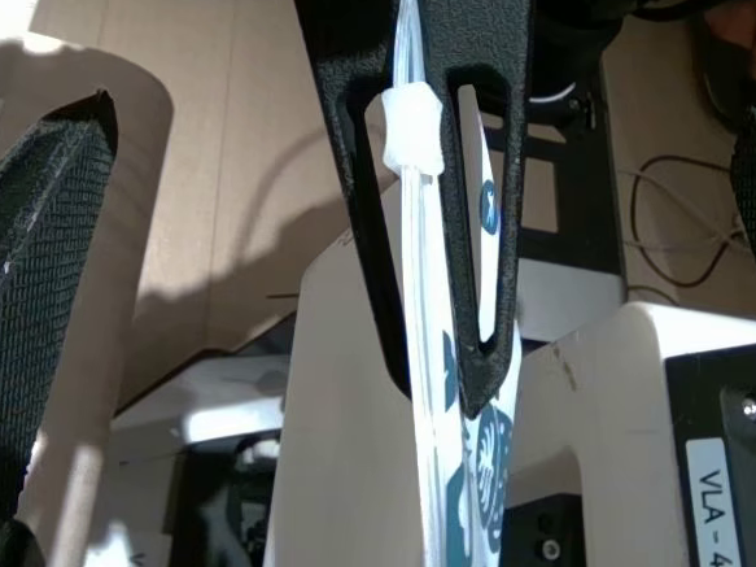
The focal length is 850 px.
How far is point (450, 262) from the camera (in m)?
0.14
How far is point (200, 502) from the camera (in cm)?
78.0
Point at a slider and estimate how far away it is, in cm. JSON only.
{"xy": [411, 130], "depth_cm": 12.7}
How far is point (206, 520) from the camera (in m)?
0.78
